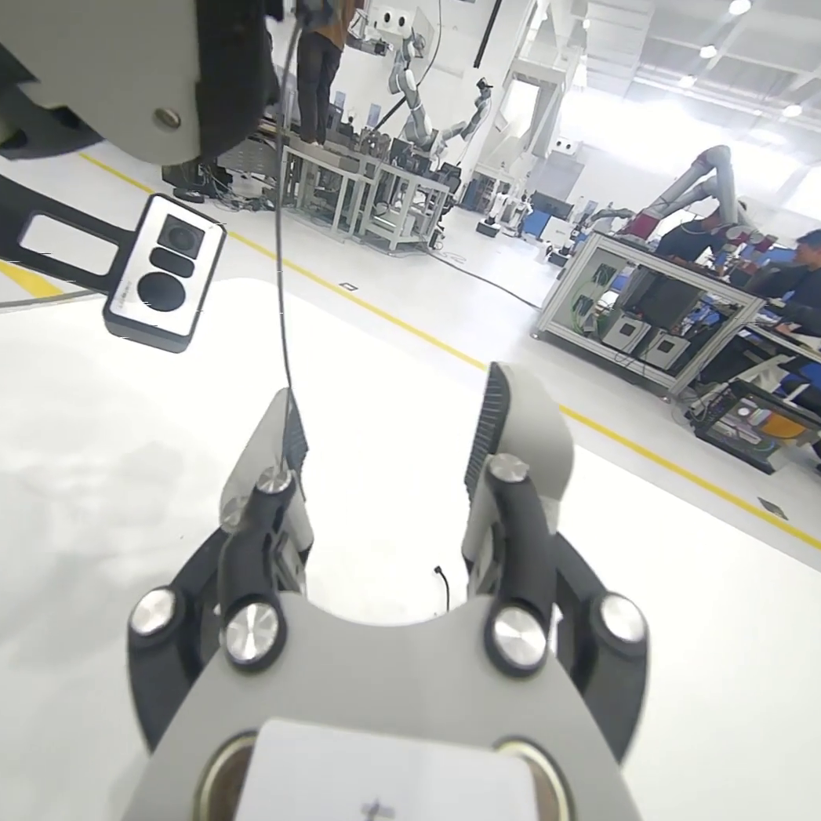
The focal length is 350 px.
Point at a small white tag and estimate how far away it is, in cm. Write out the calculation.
Pixel: (311, 775)
Edge pixels: (248, 773), (530, 773)
Span in the image = 530 − 248 = 282 px
Real span ≈ 3.6 cm
Depth = focal length × real span / span in the image = 350 × 3.6 / 282 = 4.5 cm
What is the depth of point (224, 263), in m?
2.32
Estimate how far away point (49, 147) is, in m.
0.09
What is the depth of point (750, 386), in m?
2.30
